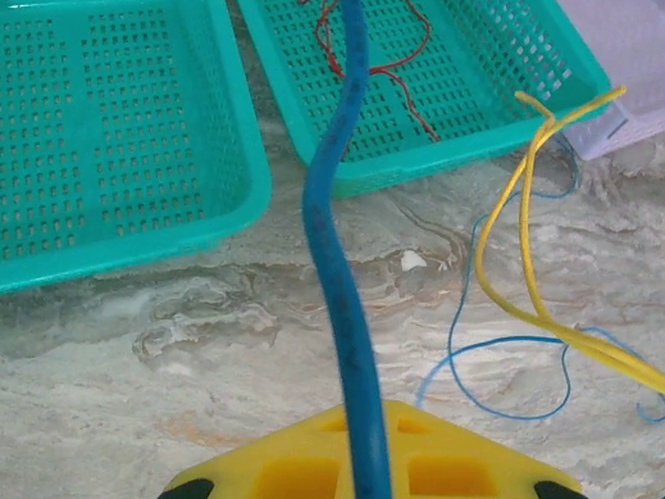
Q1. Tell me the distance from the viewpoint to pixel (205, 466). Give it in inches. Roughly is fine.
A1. 3 in

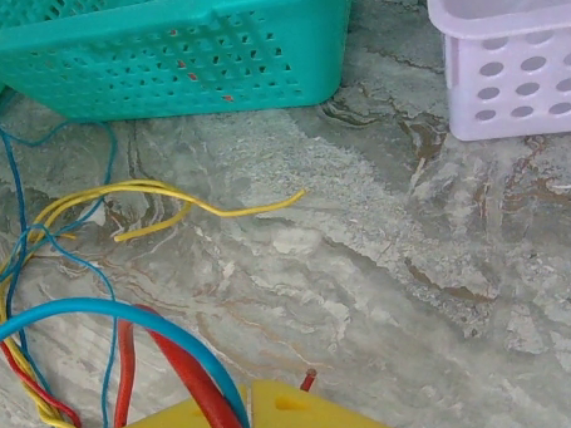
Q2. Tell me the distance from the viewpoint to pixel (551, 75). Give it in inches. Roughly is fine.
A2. 8 in

